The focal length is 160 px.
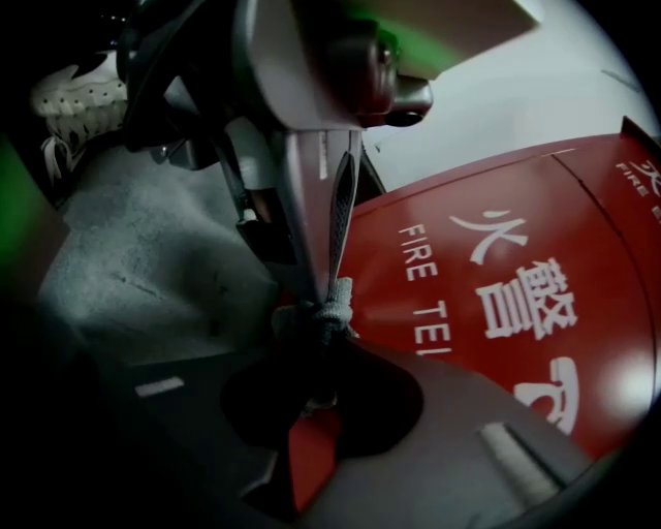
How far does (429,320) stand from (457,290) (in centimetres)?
2.4

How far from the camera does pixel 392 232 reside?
0.399 feet

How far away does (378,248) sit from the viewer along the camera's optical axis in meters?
0.124

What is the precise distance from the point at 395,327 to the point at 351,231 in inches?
3.74

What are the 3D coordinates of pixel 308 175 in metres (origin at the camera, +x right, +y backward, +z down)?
(-0.006, -0.043, -0.025)

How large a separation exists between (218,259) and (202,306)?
0.056 metres

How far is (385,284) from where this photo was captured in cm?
10.6

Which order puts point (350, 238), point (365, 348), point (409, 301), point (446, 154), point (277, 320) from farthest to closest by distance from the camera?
point (446, 154) > point (350, 238) > point (277, 320) > point (409, 301) > point (365, 348)

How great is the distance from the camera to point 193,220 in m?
0.147

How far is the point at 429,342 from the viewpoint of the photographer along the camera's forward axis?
73 millimetres

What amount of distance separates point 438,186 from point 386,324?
0.121 m

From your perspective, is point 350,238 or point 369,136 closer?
point 350,238

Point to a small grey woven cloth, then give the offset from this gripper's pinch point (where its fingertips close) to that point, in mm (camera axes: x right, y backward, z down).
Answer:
(333, 299), offset (10, -2, -25)

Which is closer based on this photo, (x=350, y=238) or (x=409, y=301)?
(x=409, y=301)

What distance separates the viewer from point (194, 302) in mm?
130

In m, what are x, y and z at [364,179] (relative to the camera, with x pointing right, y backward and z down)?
(0.080, -0.324, -0.180)

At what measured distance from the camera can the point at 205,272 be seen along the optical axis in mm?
146

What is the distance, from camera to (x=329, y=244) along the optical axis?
85 mm
